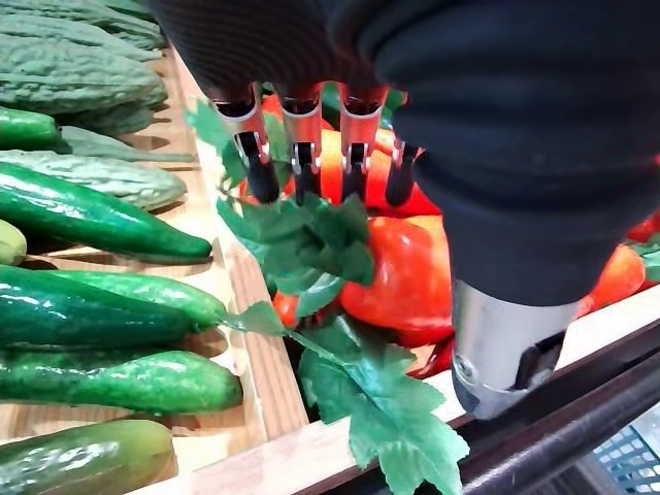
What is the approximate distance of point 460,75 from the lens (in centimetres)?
4.8

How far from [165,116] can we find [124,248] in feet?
0.72

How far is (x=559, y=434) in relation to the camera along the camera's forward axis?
5.23 inches

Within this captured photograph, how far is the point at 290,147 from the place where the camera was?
12.9cm

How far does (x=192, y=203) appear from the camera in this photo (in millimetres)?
270

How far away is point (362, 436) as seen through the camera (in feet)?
0.38

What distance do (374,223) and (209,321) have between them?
0.376 ft

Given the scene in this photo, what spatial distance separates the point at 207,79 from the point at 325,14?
0.141ft

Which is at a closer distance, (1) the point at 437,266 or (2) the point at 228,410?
(1) the point at 437,266

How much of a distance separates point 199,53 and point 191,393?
5.61 inches

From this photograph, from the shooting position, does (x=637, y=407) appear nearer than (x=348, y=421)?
No

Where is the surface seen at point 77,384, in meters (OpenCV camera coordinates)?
(-0.121, 0.059, 0.145)

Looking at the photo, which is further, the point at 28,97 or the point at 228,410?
the point at 28,97

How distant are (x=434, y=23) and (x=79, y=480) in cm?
17.8

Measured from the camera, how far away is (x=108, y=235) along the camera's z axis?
0.19 metres

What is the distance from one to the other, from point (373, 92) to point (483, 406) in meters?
0.11

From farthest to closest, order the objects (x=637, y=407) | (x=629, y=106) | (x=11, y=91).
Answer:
(x=11, y=91)
(x=637, y=407)
(x=629, y=106)

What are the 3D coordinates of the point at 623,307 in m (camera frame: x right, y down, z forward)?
(0.177, 0.032, 0.195)

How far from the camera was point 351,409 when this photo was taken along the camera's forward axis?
121mm

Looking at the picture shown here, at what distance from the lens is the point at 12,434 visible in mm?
148

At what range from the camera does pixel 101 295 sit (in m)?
0.15

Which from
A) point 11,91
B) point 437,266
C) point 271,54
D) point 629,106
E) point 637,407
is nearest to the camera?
point 629,106

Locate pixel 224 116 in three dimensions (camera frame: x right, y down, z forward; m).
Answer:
(-0.040, -0.049, 0.109)
